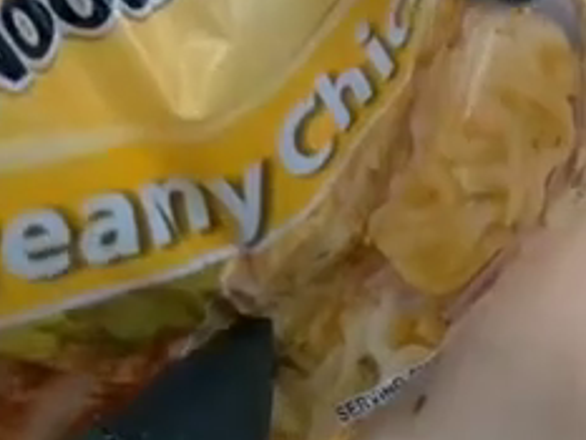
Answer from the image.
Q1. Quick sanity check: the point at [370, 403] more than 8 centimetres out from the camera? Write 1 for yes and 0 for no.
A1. 1

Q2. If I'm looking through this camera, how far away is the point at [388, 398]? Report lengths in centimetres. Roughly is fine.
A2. 12 centimetres or so.

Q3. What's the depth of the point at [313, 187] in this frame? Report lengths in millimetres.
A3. It's 94 millimetres away.

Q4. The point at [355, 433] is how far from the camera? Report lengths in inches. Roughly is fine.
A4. The camera is 5 inches from the point at [355, 433].

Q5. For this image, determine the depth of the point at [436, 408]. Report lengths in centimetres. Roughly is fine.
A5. Depth: 12 centimetres.

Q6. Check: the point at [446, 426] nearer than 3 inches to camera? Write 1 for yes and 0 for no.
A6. 0

